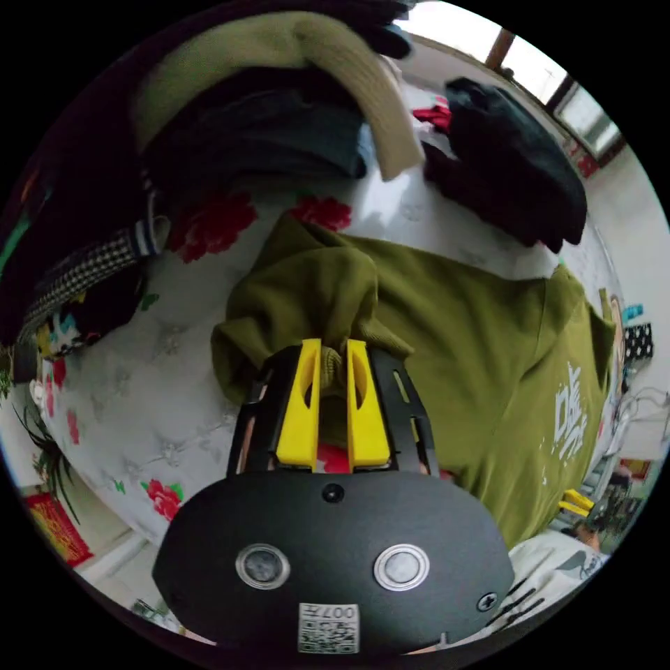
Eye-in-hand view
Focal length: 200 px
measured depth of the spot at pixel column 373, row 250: 20 cm
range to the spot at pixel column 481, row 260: 21 cm
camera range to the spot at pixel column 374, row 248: 20 cm
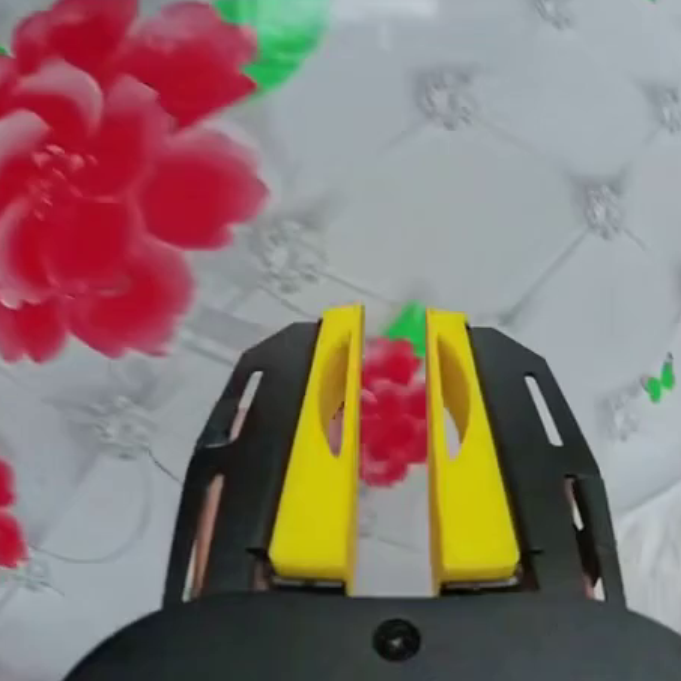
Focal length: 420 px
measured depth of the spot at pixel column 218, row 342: 20 cm
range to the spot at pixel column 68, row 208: 18 cm
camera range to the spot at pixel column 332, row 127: 19 cm
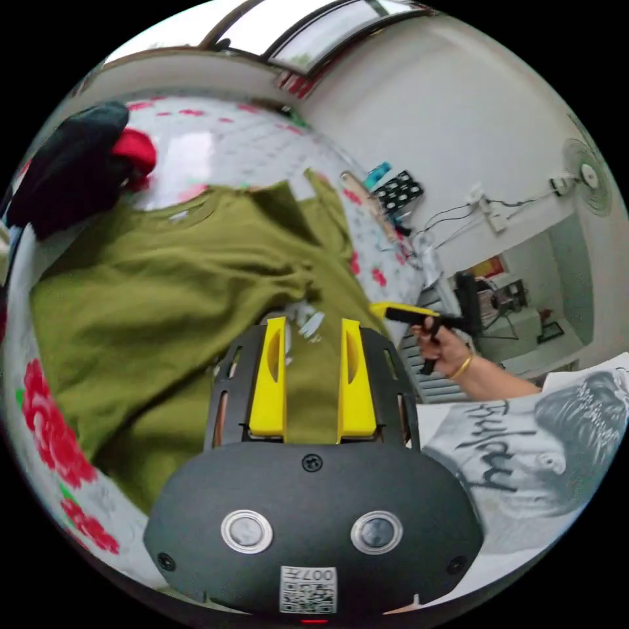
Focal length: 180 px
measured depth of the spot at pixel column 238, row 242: 28 cm
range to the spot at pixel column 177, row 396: 17 cm
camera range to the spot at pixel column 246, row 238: 29 cm
